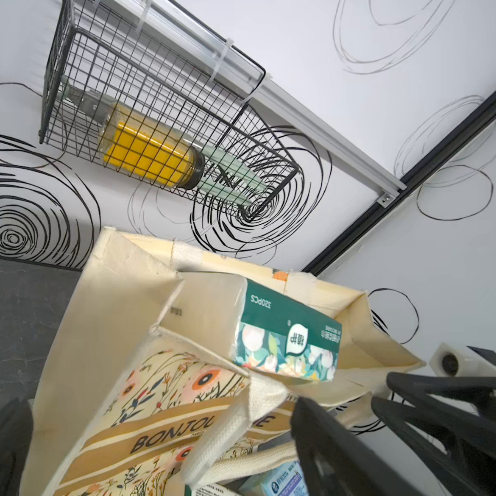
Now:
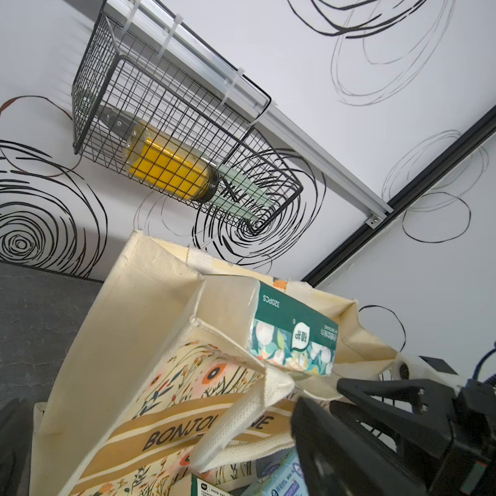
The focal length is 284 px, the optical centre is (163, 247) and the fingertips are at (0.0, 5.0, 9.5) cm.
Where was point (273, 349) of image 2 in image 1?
[263, 356]
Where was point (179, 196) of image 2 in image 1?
[161, 183]
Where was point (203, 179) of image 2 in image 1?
[185, 164]
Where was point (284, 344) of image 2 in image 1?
[276, 349]
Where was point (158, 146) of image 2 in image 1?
[131, 130]
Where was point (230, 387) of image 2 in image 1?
[226, 391]
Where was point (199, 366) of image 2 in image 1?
[185, 372]
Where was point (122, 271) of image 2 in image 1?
[95, 272]
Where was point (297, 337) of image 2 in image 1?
[293, 340]
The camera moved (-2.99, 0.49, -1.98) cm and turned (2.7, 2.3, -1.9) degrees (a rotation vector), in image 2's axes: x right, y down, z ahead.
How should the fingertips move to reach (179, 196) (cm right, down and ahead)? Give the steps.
In image 1: (161, 183)
Lens distortion: small
Without the rotation = (161, 183) rotated by (-2.7, -2.3, 1.9) degrees = (152, 197)
Disparity in x = 152 - 179 = -27 px
Pixels from centre = 152 - 163 = -11 px
Depth = (focal length * move right - pixels from centre * move ahead) / disparity = (284 * (-2.99) - (-11) * (-1.98)) / (-27) = (-849.16 - 21.78) / (-27) = -870.94 / (-27) = 32.3 cm
Right of the camera: about 1.8 cm
Down from the camera: about -5.4 cm
From the fingertips = (right, down, depth) - fingertips = (1.8, -5.4, 32.3) - (0.0, 5.0, 9.5) = (1.8, -10.4, 22.8) cm
If I closed now, would that point be between the fingertips? no
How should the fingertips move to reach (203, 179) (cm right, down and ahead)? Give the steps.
In image 1: (185, 164)
Lens distortion: small
Without the rotation = (185, 164) rotated by (-2.7, -2.3, 1.9) degrees = (176, 179)
Disparity in x = 176 - 203 = -27 px
Pixels from centre = 176 - 163 = 13 px
Depth = (focal length * move right - pixels from centre * move ahead) / disparity = (284 * (-2.99) - 13 * (-1.98)) / (-27) = (-849.16 - (-25.74)) / (-27) = -823.42 / (-27) = 30.5 cm
Right of the camera: about 4.3 cm
Down from the camera: about -6.8 cm
From the fingertips = (right, down, depth) - fingertips = (4.3, -6.8, 30.5) - (0.0, 5.0, 9.5) = (4.3, -11.8, 21.0) cm
If I closed now, would that point be between the fingertips? no
